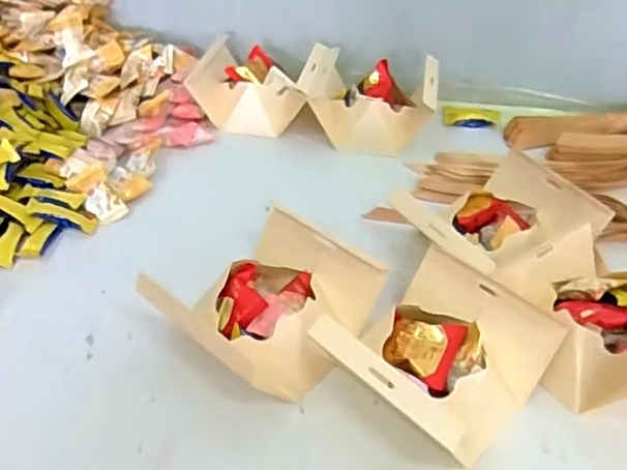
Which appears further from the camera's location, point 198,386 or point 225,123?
point 225,123

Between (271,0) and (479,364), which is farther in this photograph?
(271,0)

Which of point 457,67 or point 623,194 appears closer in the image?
point 623,194

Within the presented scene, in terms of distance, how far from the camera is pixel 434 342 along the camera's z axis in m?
0.474

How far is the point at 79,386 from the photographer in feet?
1.613

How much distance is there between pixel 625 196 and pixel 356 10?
394mm

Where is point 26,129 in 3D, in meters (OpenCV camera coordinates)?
(-0.312, -0.114, 0.690)

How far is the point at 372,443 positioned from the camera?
0.455 metres

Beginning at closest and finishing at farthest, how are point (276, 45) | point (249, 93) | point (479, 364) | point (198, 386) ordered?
point (479, 364)
point (198, 386)
point (249, 93)
point (276, 45)

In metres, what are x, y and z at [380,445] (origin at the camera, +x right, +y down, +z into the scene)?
(0.048, 0.150, 0.454)

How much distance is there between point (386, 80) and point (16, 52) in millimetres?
462

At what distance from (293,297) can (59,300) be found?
20.8 centimetres

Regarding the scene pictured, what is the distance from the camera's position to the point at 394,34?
0.801 m

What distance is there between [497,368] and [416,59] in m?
0.452

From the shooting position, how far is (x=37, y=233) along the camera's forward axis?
613 millimetres

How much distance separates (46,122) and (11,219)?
167 millimetres

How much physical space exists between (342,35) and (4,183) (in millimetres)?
446

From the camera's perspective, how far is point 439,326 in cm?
48.6

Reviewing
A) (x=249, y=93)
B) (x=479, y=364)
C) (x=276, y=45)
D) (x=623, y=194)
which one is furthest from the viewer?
(x=276, y=45)

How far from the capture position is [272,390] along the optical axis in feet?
1.581

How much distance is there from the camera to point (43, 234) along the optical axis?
616mm

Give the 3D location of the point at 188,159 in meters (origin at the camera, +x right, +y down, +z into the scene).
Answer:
(-0.142, -0.086, 0.725)

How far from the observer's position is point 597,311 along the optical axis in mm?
494
